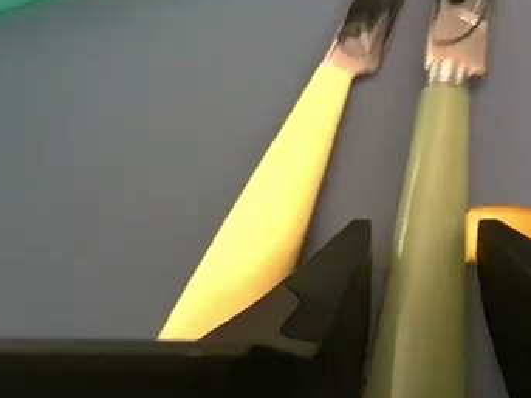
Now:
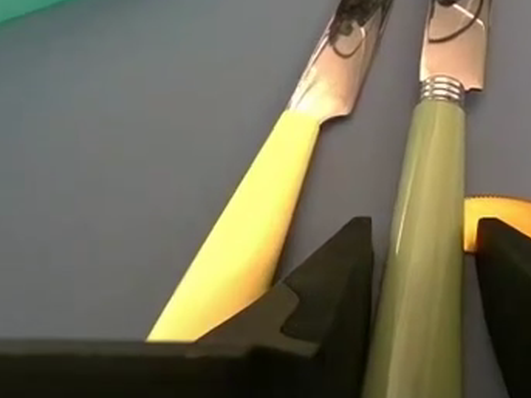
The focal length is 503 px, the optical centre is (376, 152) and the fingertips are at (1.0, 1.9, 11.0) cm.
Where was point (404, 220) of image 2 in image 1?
[408, 214]
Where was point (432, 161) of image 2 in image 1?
[437, 151]
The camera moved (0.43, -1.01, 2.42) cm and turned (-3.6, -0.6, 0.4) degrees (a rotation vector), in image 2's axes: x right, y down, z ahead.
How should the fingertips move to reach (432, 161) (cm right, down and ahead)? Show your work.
Match in image 1: (437, 151)
Lens distortion: small
Without the rotation = (437, 151) rotated by (3.6, 0.6, -0.4) degrees = (442, 119)
Disparity in y = 119 - 161 = -42 px
Pixels from centre = 119 - 152 = -33 px
Depth = (focal length * move down - pixels from centre * move ahead) / disparity = (503 * (-1.01) - (-33) * 2.42) / (-42) = (-508.03 - (-79.86)) / (-42) = -428.17 / (-42) = 10.2 cm
Right of the camera = (x - centre x) * depth / focal length = (432 - 376) * 10.2 / 503 = 1.1 cm
Down from the camera = (y - centre y) * depth / focal length = (161 - 152) * 10.2 / 503 = 0.2 cm
Offset = (right, down, depth) - fingertips = (1.1, 0.2, 10.2) - (1.0, 1.9, 11.0) = (0.1, -1.7, -0.8) cm
If I closed now, would that point be between the fingertips? no
